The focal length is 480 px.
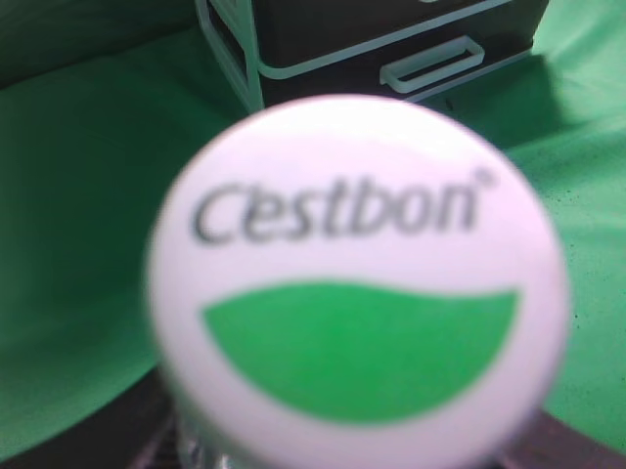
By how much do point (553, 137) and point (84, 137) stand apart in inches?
17.92

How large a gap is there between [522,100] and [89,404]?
1.504 feet

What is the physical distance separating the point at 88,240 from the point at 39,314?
7.3 centimetres

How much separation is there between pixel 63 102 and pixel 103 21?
96 mm

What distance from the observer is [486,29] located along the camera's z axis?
17.11 inches

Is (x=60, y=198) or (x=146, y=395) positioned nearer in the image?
(x=146, y=395)

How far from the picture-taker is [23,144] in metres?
0.487

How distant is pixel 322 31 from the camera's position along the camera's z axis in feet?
1.198

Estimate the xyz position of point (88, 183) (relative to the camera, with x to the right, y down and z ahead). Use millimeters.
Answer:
(-218, -36, 462)

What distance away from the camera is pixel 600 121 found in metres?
0.444

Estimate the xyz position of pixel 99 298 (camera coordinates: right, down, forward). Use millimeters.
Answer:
(-178, 64, 397)

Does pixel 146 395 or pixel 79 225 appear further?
pixel 79 225

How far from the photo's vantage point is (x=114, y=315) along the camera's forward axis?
0.390 meters

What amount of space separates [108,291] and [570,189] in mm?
397

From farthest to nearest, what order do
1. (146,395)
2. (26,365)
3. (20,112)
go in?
(20,112), (26,365), (146,395)

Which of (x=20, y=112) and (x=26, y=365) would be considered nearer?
(x=26, y=365)

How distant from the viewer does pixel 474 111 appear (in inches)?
18.41

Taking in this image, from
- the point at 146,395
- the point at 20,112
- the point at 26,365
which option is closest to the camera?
the point at 146,395

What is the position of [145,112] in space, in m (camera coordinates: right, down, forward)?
(-0.182, -0.115, 0.513)

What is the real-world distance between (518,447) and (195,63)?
560 millimetres

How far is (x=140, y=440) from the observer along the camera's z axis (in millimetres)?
67

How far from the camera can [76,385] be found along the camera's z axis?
35.7 cm

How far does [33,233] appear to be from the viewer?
1.408 feet
